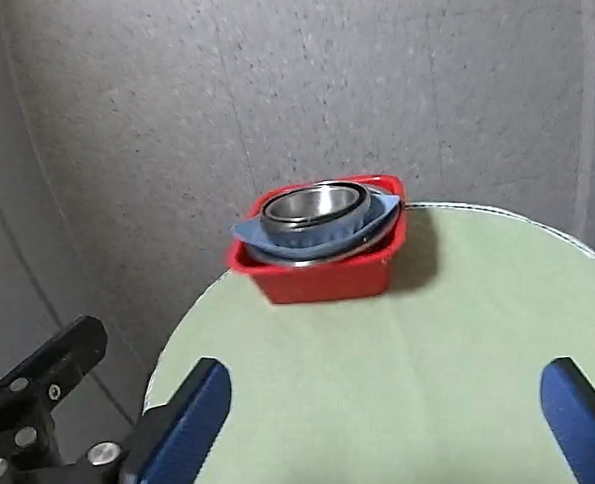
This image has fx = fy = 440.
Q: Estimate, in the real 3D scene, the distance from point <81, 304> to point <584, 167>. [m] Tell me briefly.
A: Somewhere around 1.88m.
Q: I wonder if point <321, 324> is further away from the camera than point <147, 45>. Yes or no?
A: no
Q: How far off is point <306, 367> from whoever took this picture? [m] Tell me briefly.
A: Its depth is about 0.47m.
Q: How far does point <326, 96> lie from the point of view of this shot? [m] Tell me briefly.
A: It's roughly 1.23m from the lens.
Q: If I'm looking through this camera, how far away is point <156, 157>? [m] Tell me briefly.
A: Around 1.32m.
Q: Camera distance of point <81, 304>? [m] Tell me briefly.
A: 1.43m from the camera.
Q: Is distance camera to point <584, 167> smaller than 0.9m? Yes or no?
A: no
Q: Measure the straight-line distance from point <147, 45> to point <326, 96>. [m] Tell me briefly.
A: Just about 0.56m.
